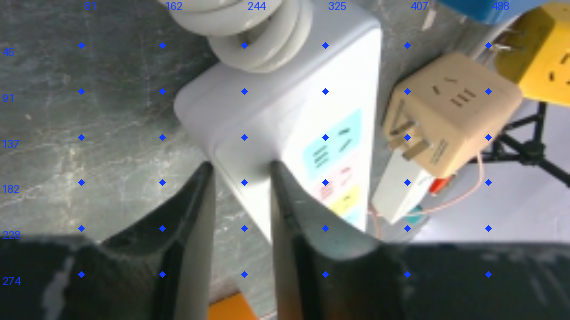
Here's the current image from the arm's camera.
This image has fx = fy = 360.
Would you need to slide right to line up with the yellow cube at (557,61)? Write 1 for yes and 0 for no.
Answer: 1
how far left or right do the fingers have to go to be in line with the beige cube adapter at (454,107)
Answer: right 128 mm
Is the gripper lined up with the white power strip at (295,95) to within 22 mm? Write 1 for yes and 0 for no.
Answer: 0
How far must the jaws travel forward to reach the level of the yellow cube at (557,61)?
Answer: approximately 109 mm
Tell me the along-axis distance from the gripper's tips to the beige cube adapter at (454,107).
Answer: approximately 62 mm
